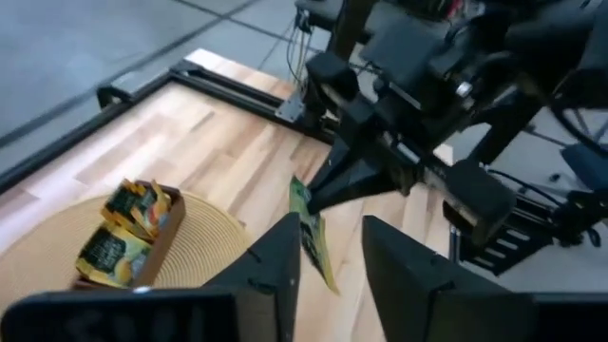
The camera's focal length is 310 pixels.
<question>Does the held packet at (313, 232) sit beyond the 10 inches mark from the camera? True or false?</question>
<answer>False</answer>
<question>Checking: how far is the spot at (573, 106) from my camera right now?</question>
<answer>7.0 inches</answer>
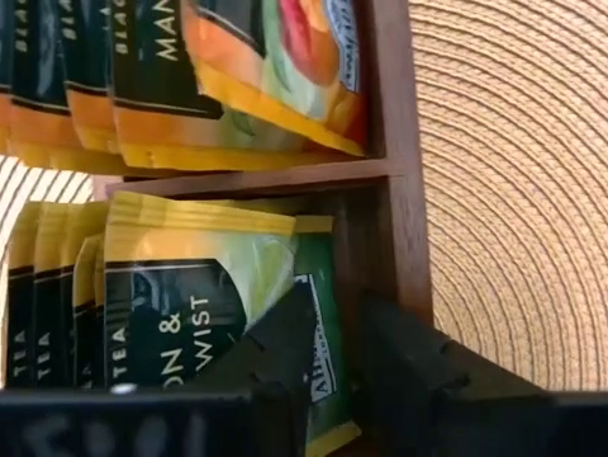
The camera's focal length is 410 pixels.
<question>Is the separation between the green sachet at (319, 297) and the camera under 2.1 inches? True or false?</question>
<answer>False</answer>
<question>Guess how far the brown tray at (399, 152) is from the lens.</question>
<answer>3.9 inches</answer>
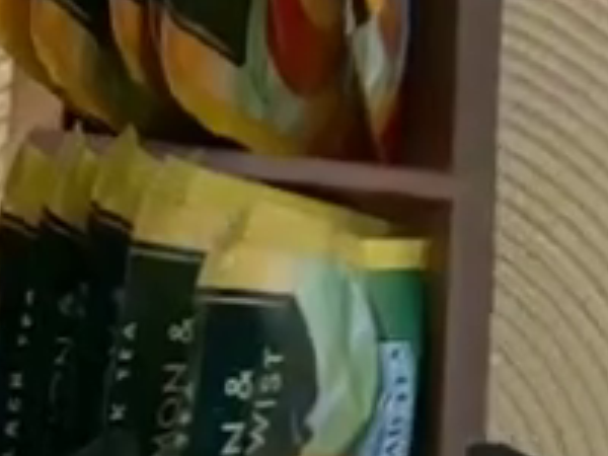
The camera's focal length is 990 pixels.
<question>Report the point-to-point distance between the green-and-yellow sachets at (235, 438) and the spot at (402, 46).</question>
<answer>2.9 inches</answer>
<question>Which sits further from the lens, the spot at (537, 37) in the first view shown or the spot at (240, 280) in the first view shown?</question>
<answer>The spot at (537, 37) in the first view shown</answer>
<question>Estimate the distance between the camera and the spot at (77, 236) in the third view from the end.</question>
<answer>18.0 inches</answer>
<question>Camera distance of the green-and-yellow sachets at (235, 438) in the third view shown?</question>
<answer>4.8 inches</answer>
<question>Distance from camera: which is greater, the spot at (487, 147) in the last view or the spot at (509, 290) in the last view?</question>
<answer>The spot at (509, 290) in the last view</answer>
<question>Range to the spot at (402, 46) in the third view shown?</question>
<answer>6.4 inches</answer>
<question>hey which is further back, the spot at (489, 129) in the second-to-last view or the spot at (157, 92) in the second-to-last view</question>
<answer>The spot at (489, 129) in the second-to-last view</answer>
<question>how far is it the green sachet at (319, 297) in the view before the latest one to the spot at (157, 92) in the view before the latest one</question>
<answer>2.4 inches</answer>
